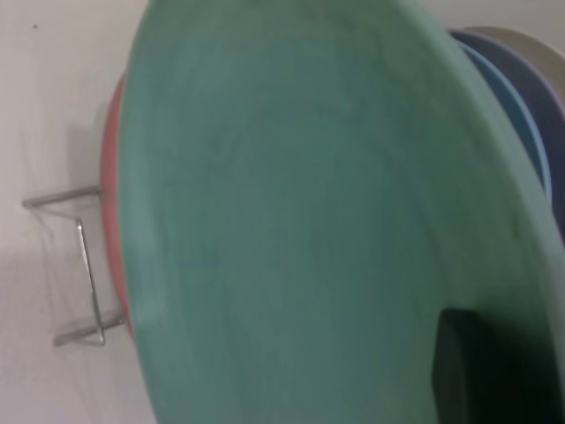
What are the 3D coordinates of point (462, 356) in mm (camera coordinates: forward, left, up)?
(103, -35, -27)

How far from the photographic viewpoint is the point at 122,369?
0.362 metres

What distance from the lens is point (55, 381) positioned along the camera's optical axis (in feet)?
1.112

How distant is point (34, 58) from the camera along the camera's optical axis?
1.134 feet

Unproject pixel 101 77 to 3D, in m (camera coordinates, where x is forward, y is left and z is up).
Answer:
(0.368, 0.120, 0.095)

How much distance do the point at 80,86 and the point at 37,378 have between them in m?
0.189

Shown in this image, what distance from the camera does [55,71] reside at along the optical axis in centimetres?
35.2

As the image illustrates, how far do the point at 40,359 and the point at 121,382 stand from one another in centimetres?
5.5

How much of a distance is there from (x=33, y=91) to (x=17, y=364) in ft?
0.557

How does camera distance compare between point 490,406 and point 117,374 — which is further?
point 117,374

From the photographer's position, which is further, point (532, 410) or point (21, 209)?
point (21, 209)

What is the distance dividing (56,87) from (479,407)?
33.8 centimetres

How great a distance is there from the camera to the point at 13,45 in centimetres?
33.9

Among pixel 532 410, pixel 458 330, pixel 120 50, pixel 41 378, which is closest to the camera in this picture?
pixel 532 410

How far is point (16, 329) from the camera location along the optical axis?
329 mm

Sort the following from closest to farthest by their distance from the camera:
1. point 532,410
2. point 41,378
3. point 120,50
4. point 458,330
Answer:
point 532,410 < point 458,330 < point 41,378 < point 120,50

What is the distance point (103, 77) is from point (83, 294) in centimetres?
14.7

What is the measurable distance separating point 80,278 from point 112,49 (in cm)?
15.7

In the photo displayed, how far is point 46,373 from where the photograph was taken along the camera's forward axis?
33.6 centimetres

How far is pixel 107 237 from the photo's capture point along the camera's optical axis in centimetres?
35.6

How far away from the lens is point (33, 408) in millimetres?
331

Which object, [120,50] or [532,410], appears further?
[120,50]

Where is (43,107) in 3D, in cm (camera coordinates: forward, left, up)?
(34.7, 15.0, 7.0)
